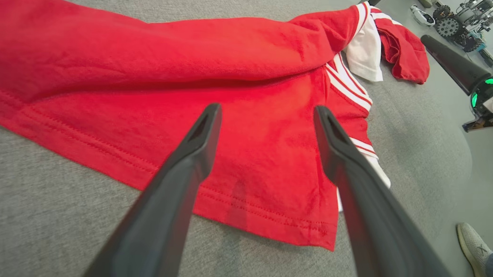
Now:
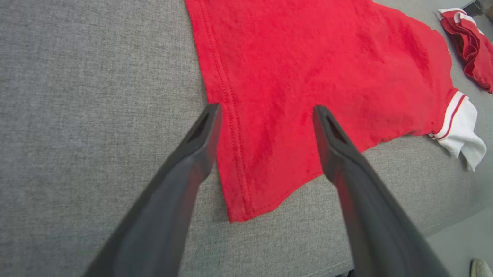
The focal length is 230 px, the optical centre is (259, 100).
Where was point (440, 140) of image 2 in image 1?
hidden
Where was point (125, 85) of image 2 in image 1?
out of view
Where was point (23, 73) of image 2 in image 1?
out of view
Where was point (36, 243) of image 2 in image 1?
out of view
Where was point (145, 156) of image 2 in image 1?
out of view
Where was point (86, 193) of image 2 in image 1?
out of view
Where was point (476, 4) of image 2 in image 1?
out of view
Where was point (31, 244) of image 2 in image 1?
out of view
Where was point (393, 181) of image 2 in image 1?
out of view
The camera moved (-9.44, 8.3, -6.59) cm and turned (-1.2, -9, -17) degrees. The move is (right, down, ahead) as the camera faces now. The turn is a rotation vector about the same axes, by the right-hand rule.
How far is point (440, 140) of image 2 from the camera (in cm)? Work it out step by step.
In image 1: hidden, so can't triangulate
Estimated depth: about 28.2 cm
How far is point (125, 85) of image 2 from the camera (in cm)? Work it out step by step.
In image 1: out of view, so can't triangulate
Estimated depth: about 14.5 cm
